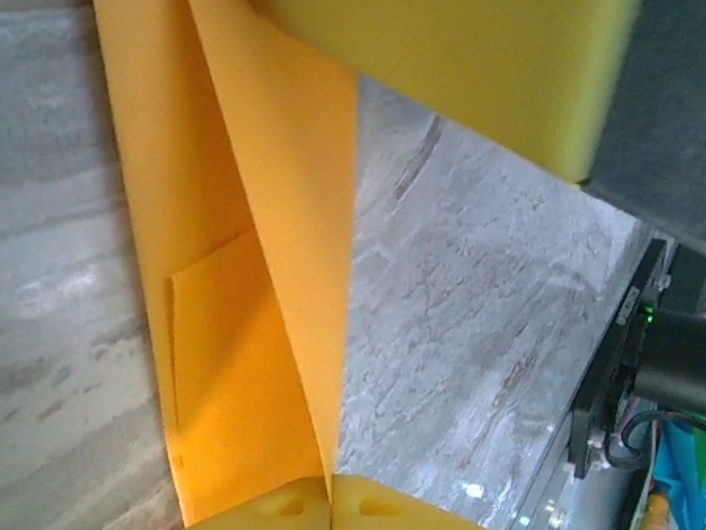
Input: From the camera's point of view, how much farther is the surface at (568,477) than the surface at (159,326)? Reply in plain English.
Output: It's 29.7 cm deeper.
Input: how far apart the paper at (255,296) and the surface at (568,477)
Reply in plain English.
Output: Estimated: 34.3 cm.
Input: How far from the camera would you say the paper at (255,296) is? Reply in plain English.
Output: 8.9 cm from the camera.
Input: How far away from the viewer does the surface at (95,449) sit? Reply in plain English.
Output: Estimated at 7.5 cm.
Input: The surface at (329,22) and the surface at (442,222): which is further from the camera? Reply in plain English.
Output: It's the surface at (442,222).
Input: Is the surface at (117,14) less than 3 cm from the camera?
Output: no
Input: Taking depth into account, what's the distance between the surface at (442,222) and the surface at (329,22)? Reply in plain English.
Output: roughly 8.8 cm
